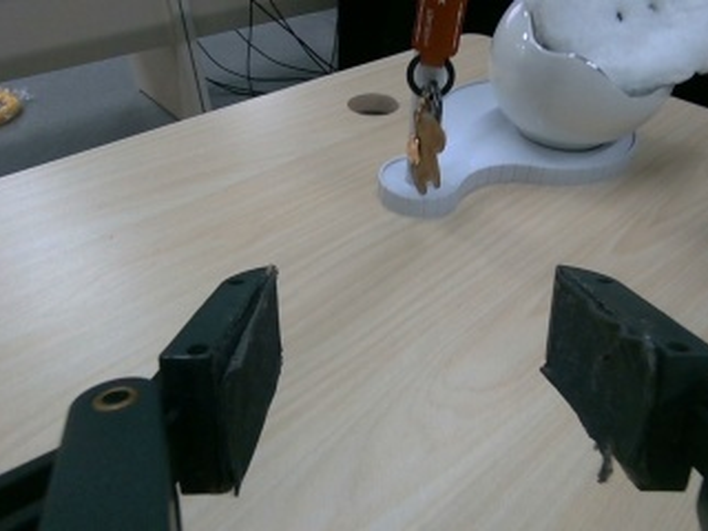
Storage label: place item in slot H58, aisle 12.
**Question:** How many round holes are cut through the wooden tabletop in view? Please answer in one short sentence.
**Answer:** There is one round hole cut through the tabletop.

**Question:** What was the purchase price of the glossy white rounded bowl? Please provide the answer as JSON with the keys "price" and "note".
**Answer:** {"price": null, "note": "The price cannot be determined from the photo."}

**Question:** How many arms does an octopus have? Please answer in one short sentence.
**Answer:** An octopus has eight arms.

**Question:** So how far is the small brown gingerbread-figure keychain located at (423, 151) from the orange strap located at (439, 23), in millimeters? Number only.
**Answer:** 75

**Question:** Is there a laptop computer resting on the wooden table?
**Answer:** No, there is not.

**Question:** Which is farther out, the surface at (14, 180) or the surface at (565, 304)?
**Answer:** surface at (14, 180)

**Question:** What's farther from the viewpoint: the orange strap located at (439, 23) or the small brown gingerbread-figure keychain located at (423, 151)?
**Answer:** small brown gingerbread-figure keychain

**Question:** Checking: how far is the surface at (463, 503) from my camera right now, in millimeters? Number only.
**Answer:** 191

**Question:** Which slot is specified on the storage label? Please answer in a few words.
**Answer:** Slot H58.

